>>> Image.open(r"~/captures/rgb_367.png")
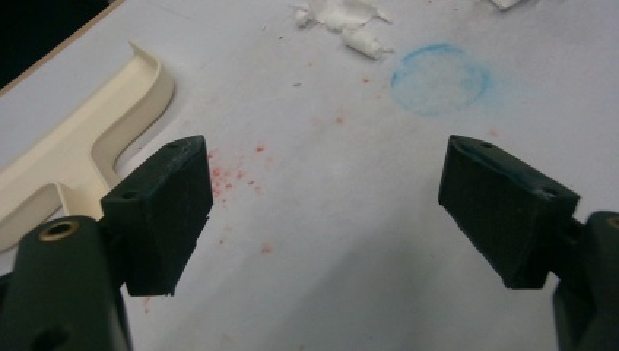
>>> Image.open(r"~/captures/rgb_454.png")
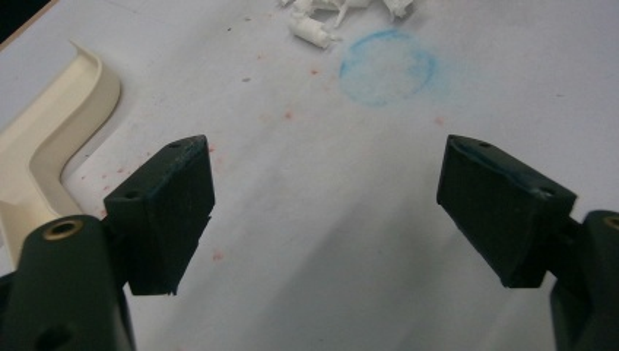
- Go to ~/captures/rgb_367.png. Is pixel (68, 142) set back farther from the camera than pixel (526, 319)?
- Yes.
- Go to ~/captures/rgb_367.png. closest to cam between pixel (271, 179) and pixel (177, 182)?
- Pixel (177, 182).
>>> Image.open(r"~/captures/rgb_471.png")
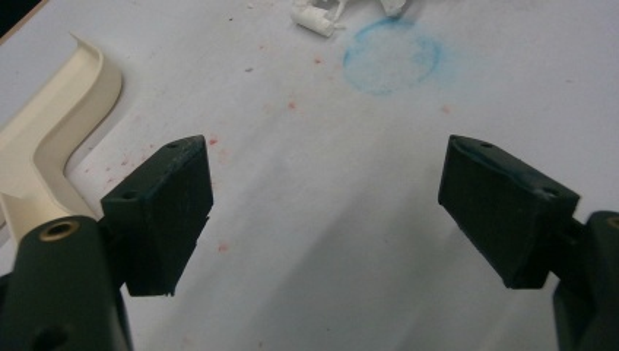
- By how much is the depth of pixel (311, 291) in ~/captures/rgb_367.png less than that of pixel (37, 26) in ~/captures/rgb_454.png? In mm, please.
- 204 mm.
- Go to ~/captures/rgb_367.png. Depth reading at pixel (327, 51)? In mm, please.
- 199 mm.
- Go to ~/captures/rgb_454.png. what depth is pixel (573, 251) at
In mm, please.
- 64 mm.
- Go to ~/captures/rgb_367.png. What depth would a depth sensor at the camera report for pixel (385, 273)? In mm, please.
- 120 mm.
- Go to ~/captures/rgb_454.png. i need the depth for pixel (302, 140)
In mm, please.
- 151 mm.
